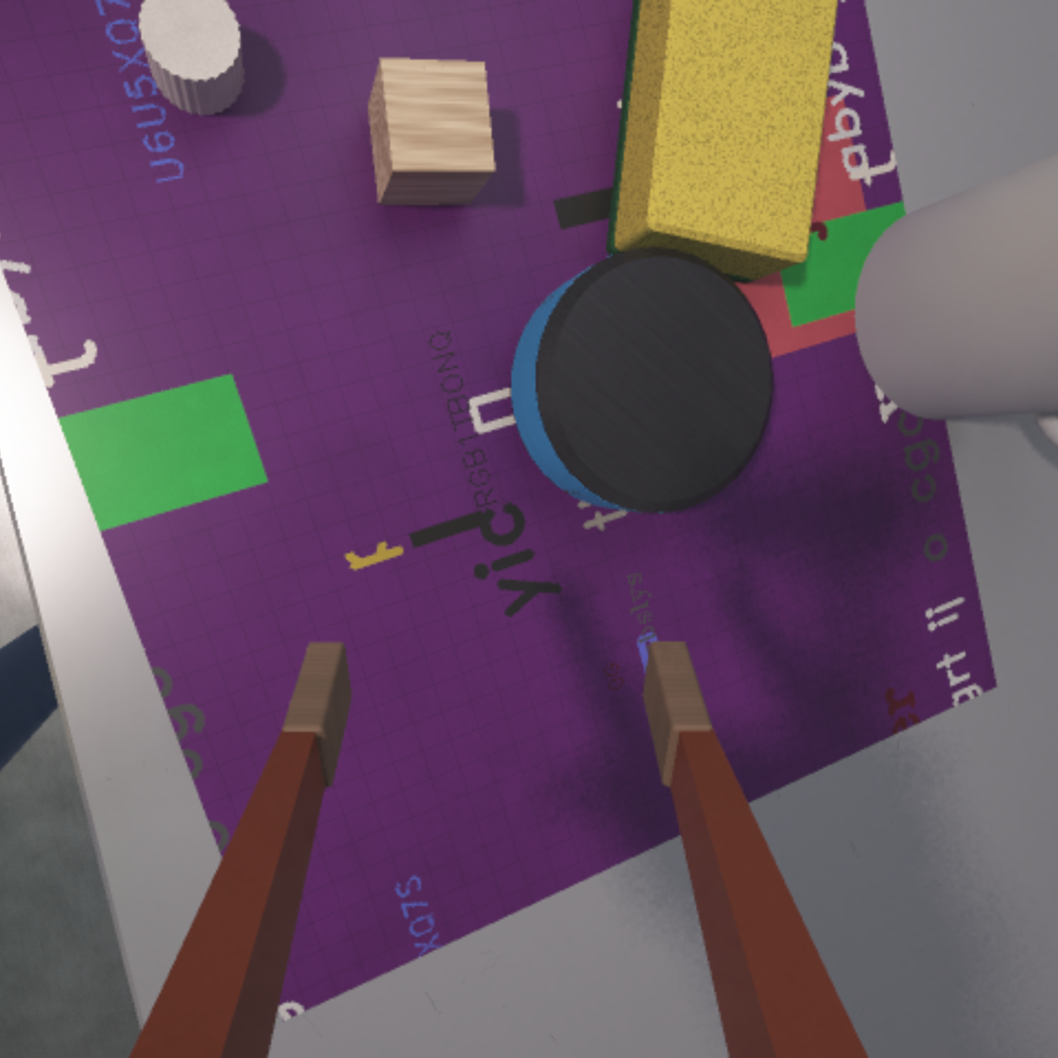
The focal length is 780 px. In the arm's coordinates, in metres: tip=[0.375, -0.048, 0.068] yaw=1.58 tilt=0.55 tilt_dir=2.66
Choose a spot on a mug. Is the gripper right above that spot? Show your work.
Mug: at (1054, 292)
Going straight down, the gripper lands at: (378, 563)
Error right in the image ≈ 0.191 m
Error up in the image ≈ 0.083 m
Image right, in the arm's axes = (cos(yaw), sin(yaw)) = (cos(1.58), sin(1.58)) = (-0.009, 1.000)
Image up, in the arm's axes = (-sin(yaw), cos(yaw)) = (-1.000, -0.009)
Move = error right * image right + error up * image up = 0.191 * (-0.009, 1.000) + 0.083 * (-1.000, -0.009) = (-0.085, 0.190) m
Target = tip + move = (0.375, -0.048) + (-0.085, 0.190) = (0.290, 0.142) m
Length of the move = sqrt((-0.085)^2 + 0.190^2) = 0.208 m
Lined up (within 0.02 m)? 0.208 >= 0.02, so no
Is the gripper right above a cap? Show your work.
Cap: at (192, 51)
Going straight down, the gripper lands at: (378, 563)
Error right in the image ≈ -0.051 m
Error up in the image ≈ 0.146 m
Image right, in the arm's axes = (cos(yaw), sin(yaw)) = (cos(1.58), sin(1.58)) = (-0.009, 1.000)
Image up, in the arm's axes = (-sin(yaw), cos(yaw)) = (-1.000, -0.009)
Move = error right * image right + error up * image up = -0.051 * (-0.009, 1.000) + 0.146 * (-1.000, -0.009) = (-0.146, -0.052) m
Target = tip + move = (0.375, -0.048) + (-0.146, -0.052) = (0.229, -0.100) m
Length of the move = sqrt((-0.146)^2 + (-0.052)^2) = 0.155 m
Lined up (within 0.02 m)? 0.155 >= 0.02, so no
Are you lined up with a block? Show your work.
Block: at (430, 131)
Going straight down, the gripper lands at: (378, 563)
Error right in the image ≈ 0.014 m
Error up in the image ≈ 0.130 m
Image right, in the arm's axes = (cos(yaw), sin(yaw)) = (cos(1.58), sin(1.58)) = (-0.009, 1.000)
Image up, in the arm's axes = (-sin(yaw), cos(yaw)) = (-1.000, -0.009)
Move = error right * image right + error up * image up = 0.014 * (-0.009, 1.000) + 0.130 * (-1.000, -0.009) = (-0.130, 0.013) m
Target = tip + move = (0.375, -0.048) + (-0.130, 0.013) = (0.245, -0.035) m
Length of the move = sqrt((-0.130)^2 + 0.013^2) = 0.131 m
Lined up (within 0.02 m)? 0.131 >= 0.02, so no
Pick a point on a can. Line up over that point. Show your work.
Can: at (644, 382)
Going straight down, the gripper lands at: (378, 563)
Error right in the image ≈ 0.081 m
Error up in the image ≈ 0.058 m
Image right, in the arm's axes = (cos(yaw), sin(yaw)) = (cos(1.58), sin(1.58)) = (-0.009, 1.000)
Image up, in the arm's axes = (-sin(yaw), cos(yaw)) = (-1.000, -0.009)
Move = error right * image right + error up * image up = 0.081 * (-0.009, 1.000) + 0.058 * (-1.000, -0.009) = (-0.059, 0.080) m
Target = tip + move = (0.375, -0.048) + (-0.059, 0.080) = (0.316, 0.032) m
Length of the move = sqrt((-0.059)^2 + 0.080^2) = 0.099 m
Lined up already (within 0.02 m)? 0.099 >= 0.02, so no
